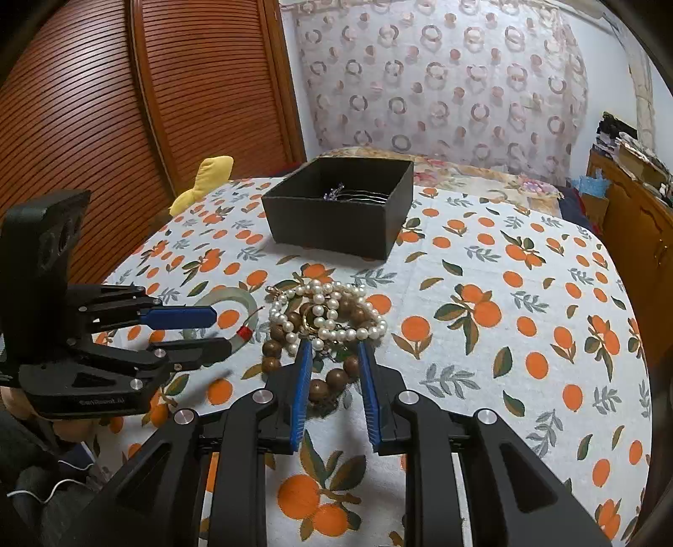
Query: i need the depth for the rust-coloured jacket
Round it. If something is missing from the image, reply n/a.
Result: n/a
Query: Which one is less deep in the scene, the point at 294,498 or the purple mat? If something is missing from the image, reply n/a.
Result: n/a
